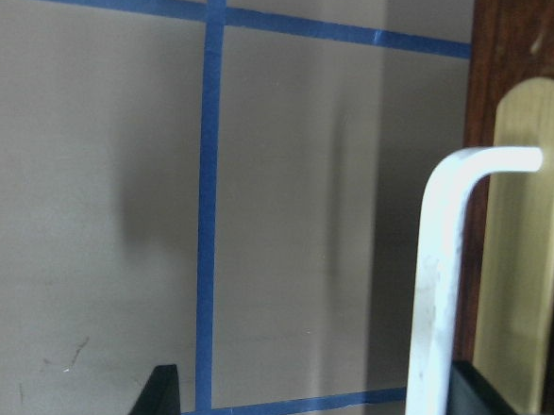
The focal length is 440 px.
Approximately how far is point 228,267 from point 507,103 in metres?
0.17

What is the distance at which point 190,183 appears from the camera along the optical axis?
25.3 centimetres

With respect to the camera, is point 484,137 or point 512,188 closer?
point 512,188

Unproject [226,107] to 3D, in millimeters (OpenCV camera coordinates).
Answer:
(-29, -58, 254)

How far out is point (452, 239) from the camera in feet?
0.43

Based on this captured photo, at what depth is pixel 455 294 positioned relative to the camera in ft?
0.44

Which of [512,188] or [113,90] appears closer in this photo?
[512,188]

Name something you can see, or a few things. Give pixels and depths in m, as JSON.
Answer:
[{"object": "white bar handle", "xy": [437, 298], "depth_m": 0.132}]

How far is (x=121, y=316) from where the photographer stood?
25.1 centimetres

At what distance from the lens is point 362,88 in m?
0.28

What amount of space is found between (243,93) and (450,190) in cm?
15.8

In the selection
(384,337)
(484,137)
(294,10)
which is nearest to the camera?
(484,137)

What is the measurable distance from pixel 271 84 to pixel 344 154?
0.06 m

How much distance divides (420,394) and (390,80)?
8.01 inches

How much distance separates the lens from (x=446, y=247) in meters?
0.13

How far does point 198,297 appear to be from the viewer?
263mm

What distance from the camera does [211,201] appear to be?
258 mm

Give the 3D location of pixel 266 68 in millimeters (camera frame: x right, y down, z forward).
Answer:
(-6, -82, 258)
